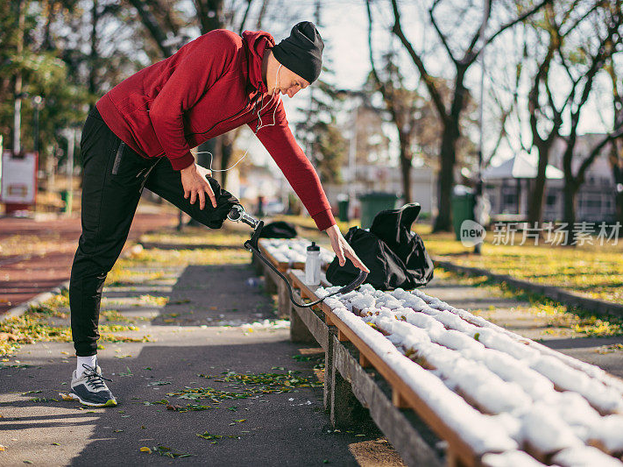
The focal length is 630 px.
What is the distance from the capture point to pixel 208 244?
50.5 feet

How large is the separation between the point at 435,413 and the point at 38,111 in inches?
1461

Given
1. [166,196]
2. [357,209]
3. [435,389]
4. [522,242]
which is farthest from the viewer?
[357,209]

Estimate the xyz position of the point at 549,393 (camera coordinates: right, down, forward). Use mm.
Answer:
(768, 517, 2048)

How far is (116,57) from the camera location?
135 ft

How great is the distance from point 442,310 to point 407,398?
1.55 meters

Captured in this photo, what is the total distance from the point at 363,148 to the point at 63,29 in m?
34.8

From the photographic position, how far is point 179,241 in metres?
15.9

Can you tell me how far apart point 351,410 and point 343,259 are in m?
0.85

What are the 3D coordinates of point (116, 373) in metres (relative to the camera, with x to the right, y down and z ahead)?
(-1.35, 0.97, 4.34)

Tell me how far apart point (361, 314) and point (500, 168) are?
22.2 meters

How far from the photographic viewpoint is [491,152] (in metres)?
43.2

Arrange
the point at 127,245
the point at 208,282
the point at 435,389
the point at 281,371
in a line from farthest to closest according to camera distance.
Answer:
the point at 127,245, the point at 208,282, the point at 281,371, the point at 435,389

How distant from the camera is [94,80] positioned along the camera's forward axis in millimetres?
41615

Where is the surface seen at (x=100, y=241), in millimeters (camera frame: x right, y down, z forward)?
(-1185, 44, 3537)

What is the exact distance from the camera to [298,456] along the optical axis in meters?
3.03

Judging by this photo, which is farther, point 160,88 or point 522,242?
point 522,242

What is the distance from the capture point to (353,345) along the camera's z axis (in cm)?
319

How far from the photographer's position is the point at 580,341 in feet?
19.1

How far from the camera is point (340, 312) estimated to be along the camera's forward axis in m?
3.25

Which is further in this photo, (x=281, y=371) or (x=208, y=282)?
(x=208, y=282)

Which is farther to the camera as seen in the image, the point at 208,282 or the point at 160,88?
the point at 208,282

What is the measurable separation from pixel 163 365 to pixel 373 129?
207 feet
